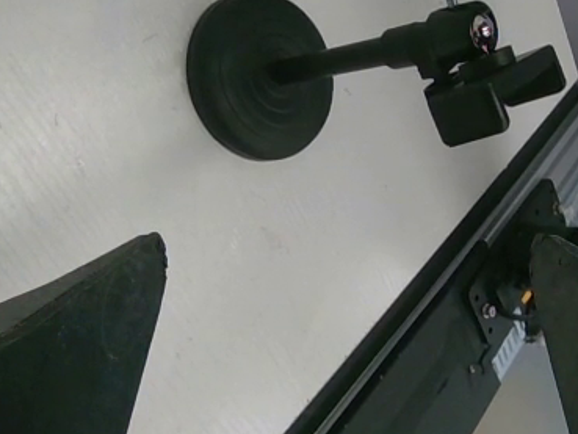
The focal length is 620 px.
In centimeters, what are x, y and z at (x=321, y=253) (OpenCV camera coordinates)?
(2.5, 2.6, 45.0)

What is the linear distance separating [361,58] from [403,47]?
3.7 cm

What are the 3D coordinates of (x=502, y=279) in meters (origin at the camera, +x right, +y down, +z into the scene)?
(0.206, 0.061, 0.582)

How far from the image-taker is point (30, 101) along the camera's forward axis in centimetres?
32.2

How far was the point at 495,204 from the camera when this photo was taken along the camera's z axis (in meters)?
0.60

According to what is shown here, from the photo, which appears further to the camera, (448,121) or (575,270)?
(448,121)

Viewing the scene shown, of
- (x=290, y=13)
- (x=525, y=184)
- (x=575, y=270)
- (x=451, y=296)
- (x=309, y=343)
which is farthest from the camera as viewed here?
(x=525, y=184)

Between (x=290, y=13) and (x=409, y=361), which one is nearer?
(x=290, y=13)

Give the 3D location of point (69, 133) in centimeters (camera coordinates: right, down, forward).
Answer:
(-11.5, -4.4, 33.4)

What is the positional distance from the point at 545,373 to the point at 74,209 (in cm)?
54.3

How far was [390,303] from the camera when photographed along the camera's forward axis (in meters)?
0.50

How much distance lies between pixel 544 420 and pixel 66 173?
569mm

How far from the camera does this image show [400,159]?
50.4cm

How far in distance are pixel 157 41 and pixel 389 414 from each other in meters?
0.33

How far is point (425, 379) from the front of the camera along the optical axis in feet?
1.72

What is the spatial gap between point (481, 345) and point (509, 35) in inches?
12.52

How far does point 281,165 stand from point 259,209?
3.5cm

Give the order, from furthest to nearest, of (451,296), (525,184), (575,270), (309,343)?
(525,184) > (451,296) > (309,343) > (575,270)

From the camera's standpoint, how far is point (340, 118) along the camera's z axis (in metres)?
0.46

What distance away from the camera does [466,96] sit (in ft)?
0.86

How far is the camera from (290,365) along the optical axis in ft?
1.43

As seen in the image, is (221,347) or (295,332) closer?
(221,347)

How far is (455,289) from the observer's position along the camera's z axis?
54.7cm
